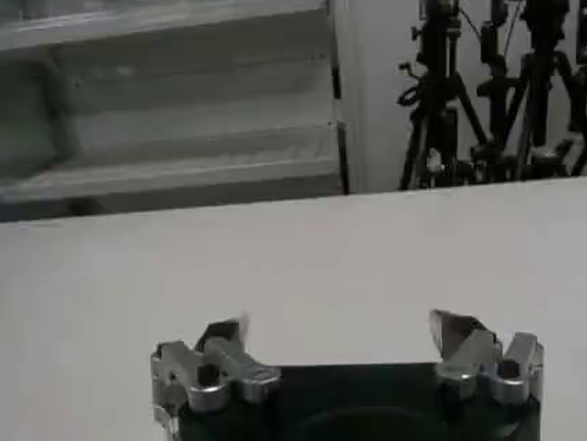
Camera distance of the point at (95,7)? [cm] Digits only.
143.5
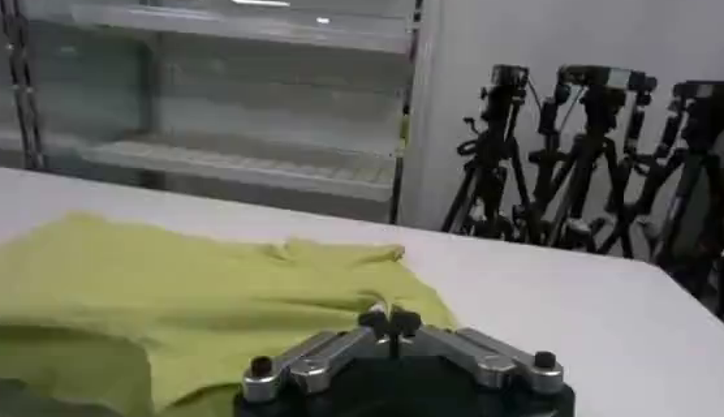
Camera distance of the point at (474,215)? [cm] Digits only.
116.0
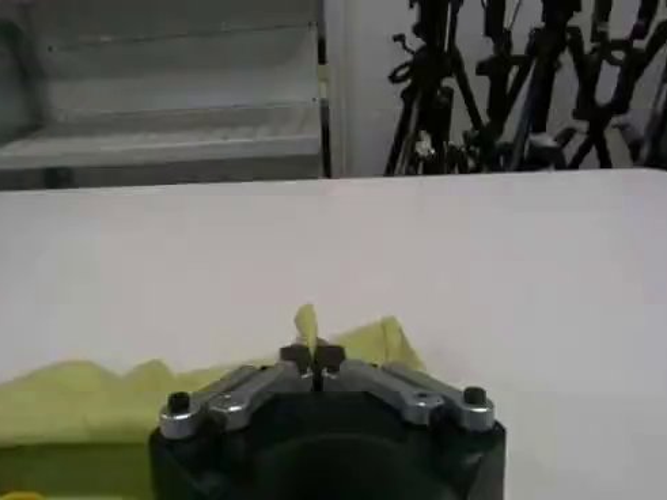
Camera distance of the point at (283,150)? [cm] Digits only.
99.3
